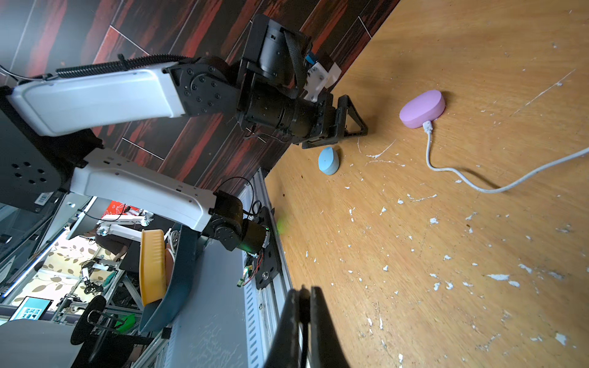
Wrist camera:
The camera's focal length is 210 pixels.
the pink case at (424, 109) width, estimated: 39 mm
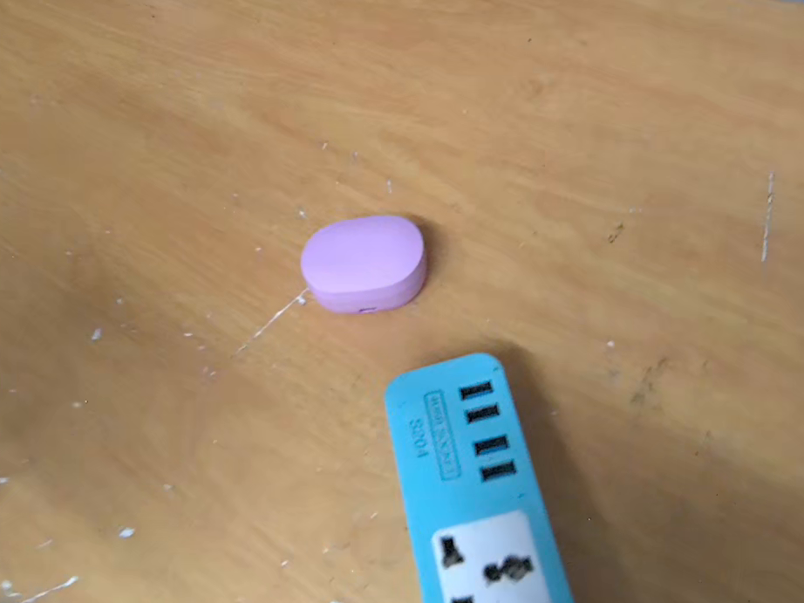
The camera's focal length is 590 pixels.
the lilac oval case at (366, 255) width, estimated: 59 mm
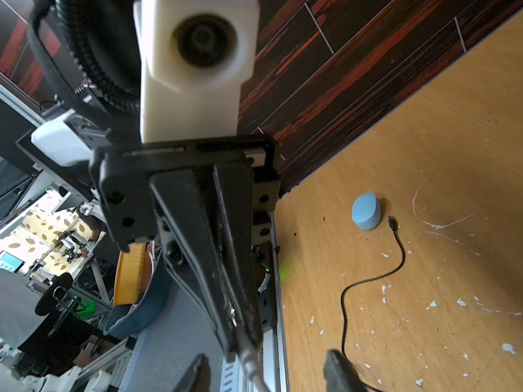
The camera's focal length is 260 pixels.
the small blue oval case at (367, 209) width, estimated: 42 mm
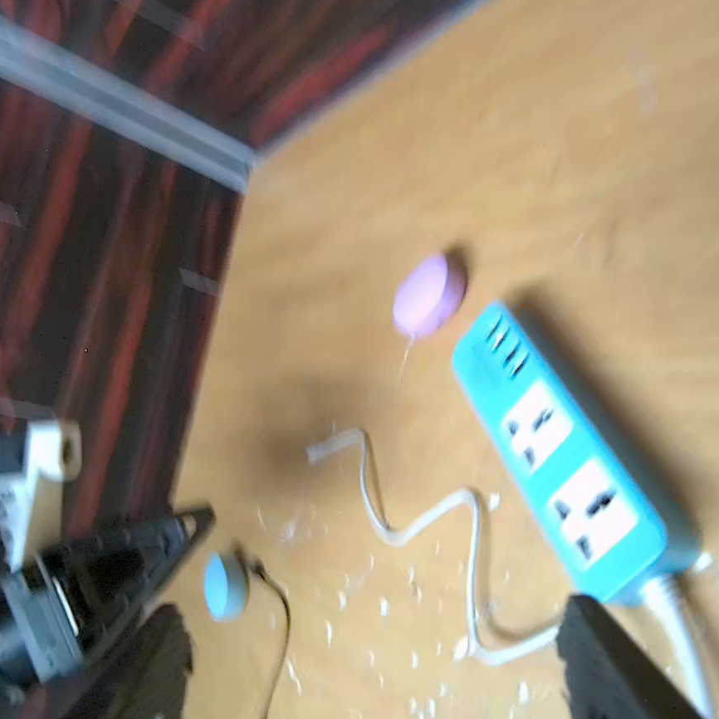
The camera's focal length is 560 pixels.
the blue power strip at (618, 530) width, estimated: 52 mm
